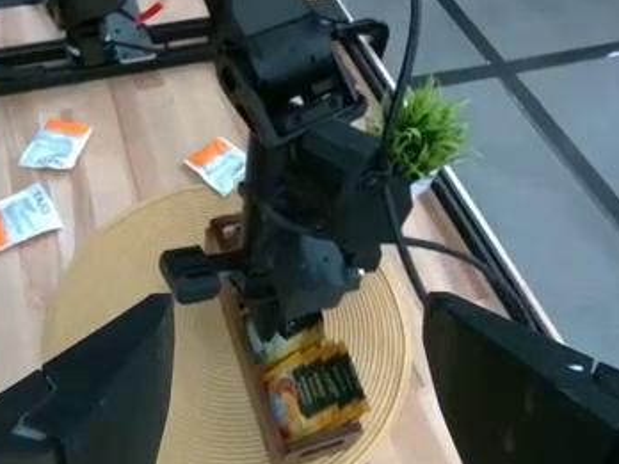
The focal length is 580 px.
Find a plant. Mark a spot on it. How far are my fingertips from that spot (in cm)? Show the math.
Where the fingertips would meet: pixel (313, 322), depth: about 10.9 cm
Plant: pixel (431, 128), depth: about 59.3 cm
Ahead = object depth - fingertip depth = 59.3 - 10.9 = 48.4 cm
Right of the fingertips: about 16.8 cm
Down from the fingertips: about -11.5 cm
Straight-line distance = sqrt(ahead^2 + right^2 + down^2) = sqrt(48.4^2 + 16.8^2 + (-11.5)^2) = 52.5 cm
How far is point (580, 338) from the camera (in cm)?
157.9
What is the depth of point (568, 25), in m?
2.381
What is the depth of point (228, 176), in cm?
70.7
